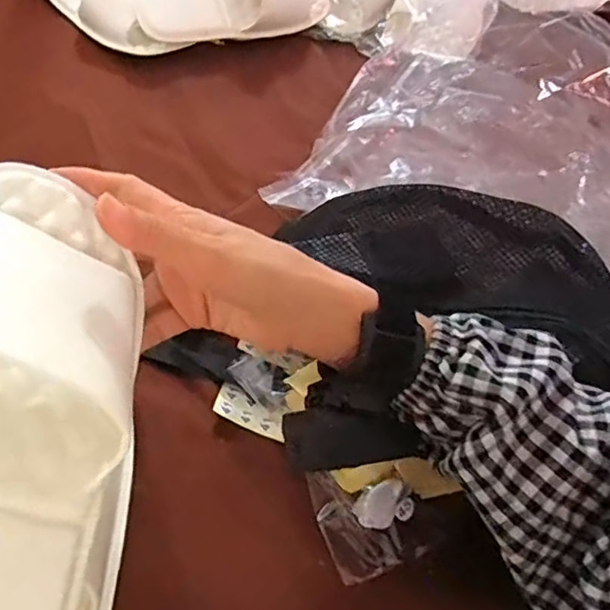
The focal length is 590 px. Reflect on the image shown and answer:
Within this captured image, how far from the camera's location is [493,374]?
0.301m

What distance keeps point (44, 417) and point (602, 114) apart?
0.511 meters

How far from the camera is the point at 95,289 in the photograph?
264 millimetres

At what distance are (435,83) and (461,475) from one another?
1.250 feet

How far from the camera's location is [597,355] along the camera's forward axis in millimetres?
390

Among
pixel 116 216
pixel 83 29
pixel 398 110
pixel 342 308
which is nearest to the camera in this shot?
pixel 116 216

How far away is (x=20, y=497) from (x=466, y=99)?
1.596 feet

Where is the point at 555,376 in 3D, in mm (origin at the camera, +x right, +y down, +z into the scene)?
(122, 34, 308)

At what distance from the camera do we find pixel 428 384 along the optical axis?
307 millimetres

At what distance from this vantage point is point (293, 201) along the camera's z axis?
1.559 ft

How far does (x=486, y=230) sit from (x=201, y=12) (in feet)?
1.312

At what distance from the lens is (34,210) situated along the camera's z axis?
290 mm

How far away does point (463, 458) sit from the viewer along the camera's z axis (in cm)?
30.0

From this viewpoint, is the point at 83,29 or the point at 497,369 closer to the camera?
the point at 497,369

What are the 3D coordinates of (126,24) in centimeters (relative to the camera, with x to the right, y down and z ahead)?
(-19.2, -30.1, 60.0)

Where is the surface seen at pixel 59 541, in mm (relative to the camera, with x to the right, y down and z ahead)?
(-103, 98, 241)

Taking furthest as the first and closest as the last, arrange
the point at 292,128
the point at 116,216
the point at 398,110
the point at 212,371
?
the point at 292,128, the point at 398,110, the point at 212,371, the point at 116,216

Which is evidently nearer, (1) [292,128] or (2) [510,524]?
(2) [510,524]

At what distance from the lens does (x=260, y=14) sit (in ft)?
2.062

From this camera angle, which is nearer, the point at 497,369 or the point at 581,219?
the point at 497,369

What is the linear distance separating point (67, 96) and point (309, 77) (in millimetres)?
259

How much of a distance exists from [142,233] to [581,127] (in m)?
0.440

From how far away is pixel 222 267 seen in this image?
27.5 centimetres
